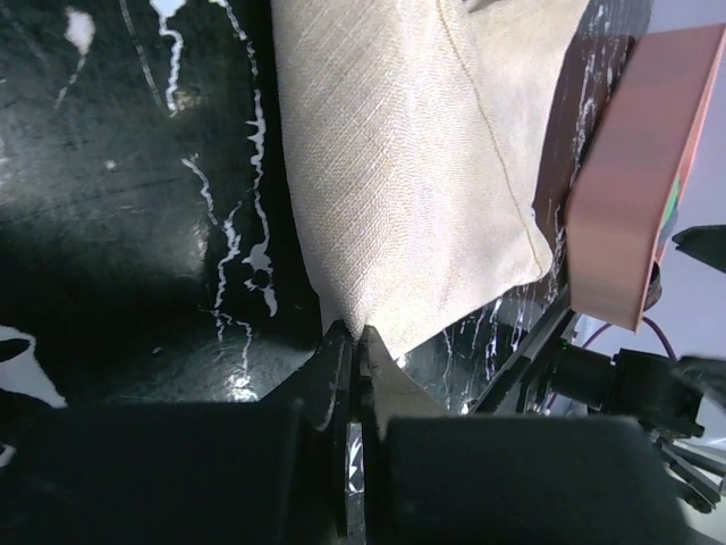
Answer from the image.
which is nearer, the spot at <43, 190> or the spot at <488, 260>
=> spot at <43, 190>
What's the depth to the spot at <508, 295>? I need it in inches.
=> 14.2
Where along the depth axis is the spot at <364, 287>, counting from the camera? I need it in inches.
=> 5.6
What depth does the camera see the spot at <20, 115> at? I need it in inches.
=> 3.2
I'd like to know the distance between the spot at <508, 295> and the spot at <474, 214>. I need it in inches.
=> 6.7
